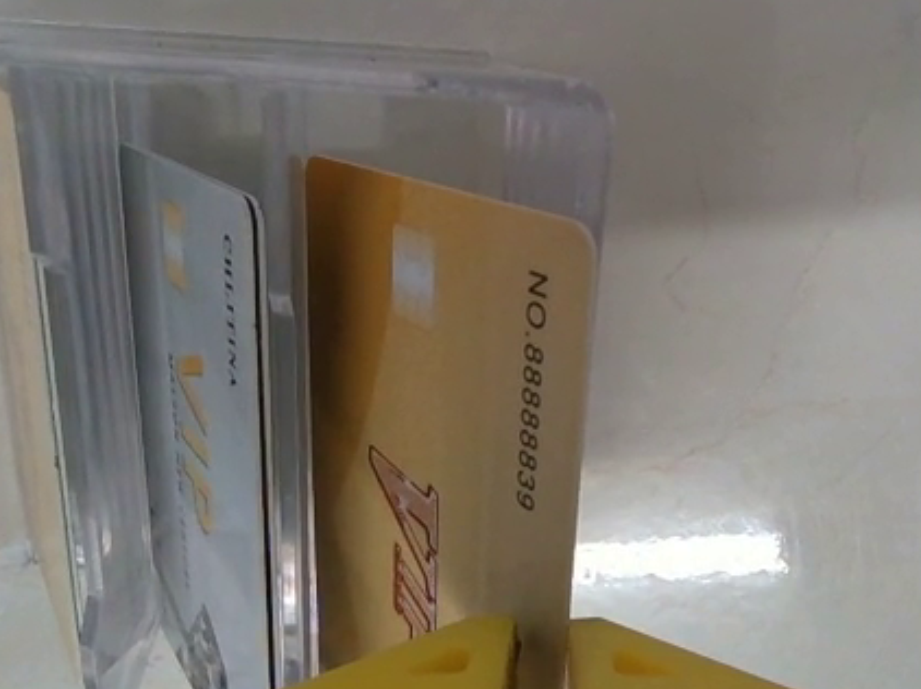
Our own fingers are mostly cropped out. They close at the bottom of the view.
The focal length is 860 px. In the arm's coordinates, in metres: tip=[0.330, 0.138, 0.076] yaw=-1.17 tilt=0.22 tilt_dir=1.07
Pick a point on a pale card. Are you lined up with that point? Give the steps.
Pale card: at (197, 417)
Where the gripper would land: (542, 657)
Gap right in the image ≈ -0.052 m
Gap up in the image ≈ 0.016 m
Image right, in the arm's axes = (cos(yaw), sin(yaw)) = (cos(-1.17), sin(-1.17)) = (0.390, -0.921)
Image up, in the arm's axes = (-sin(yaw), cos(yaw)) = (0.921, 0.390)
Move = gap right * image right + gap up * image up = -0.052 * (0.390, -0.921) + 0.016 * (0.921, 0.390) = (-0.006, 0.054) m
Goal = tip + move = (0.330, 0.138) + (-0.006, 0.054) = (0.324, 0.192) m
Length of the move = sqrt((-0.006)^2 + 0.054^2) = 0.054 m
Lined up (within 0.02 m)? 0.054 >= 0.02, so no
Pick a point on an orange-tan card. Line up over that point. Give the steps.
Orange-tan card: at (459, 417)
Where the gripper would land: (542, 657)
Gap right in the image ≈ -0.010 m
Gap up in the image ≈ 0.025 m
Image right, in the arm's axes = (cos(yaw), sin(yaw)) = (cos(-1.17), sin(-1.17)) = (0.390, -0.921)
Image up, in the arm's axes = (-sin(yaw), cos(yaw)) = (0.921, 0.390)
Move = gap right * image right + gap up * image up = -0.010 * (0.390, -0.921) + 0.025 * (0.921, 0.390) = (0.019, 0.019) m
Goal = tip + move = (0.330, 0.138) + (0.019, 0.019) = (0.349, 0.157) m
Length of the move = sqrt(0.019^2 + 0.019^2) = 0.027 m
Lined up before moving (within 0.02 m)? 0.027 >= 0.02, so no
